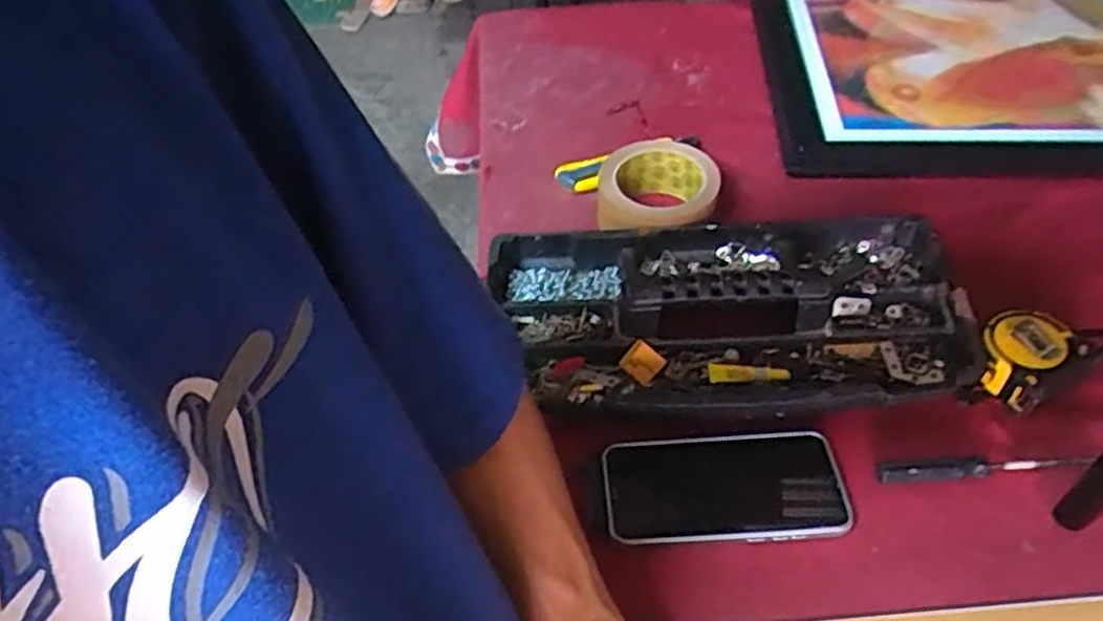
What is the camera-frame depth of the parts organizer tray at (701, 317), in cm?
58.9
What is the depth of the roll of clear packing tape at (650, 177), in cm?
67.9
